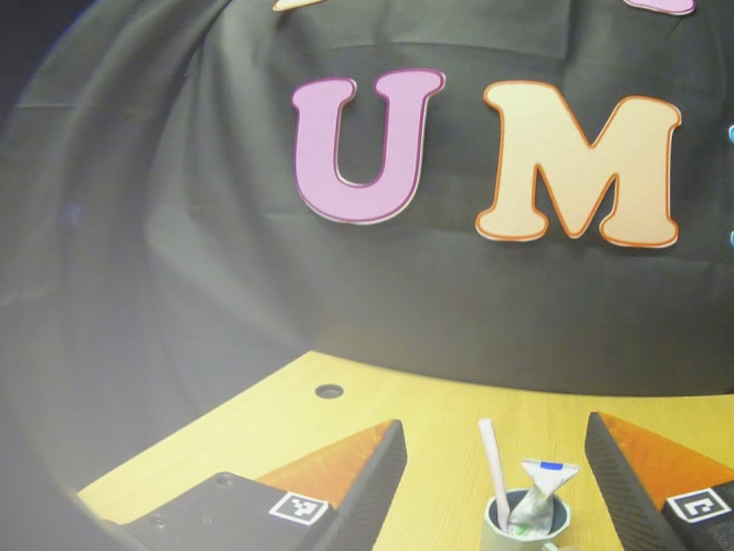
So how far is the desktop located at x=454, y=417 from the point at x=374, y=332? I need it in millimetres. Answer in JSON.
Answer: {"answer_mm": 227}
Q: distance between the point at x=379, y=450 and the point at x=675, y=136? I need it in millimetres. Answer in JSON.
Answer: {"answer_mm": 596}
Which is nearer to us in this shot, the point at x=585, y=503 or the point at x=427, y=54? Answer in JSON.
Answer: {"answer": "point at x=585, y=503"}
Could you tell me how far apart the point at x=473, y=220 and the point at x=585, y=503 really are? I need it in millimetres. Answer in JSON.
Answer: {"answer_mm": 479}
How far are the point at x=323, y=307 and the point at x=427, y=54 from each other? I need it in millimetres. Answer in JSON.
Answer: {"answer_mm": 538}
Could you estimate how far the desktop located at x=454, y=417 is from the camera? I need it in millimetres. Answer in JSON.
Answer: {"answer_mm": 514}
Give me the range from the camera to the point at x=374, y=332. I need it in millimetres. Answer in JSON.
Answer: {"answer_mm": 649}
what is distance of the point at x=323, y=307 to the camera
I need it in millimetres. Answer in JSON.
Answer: {"answer_mm": 680}
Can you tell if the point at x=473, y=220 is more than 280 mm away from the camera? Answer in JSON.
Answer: {"answer": true}
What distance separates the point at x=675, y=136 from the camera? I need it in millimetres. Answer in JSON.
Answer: {"answer_mm": 344}
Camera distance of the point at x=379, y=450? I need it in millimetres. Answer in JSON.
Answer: {"answer_mm": 118}
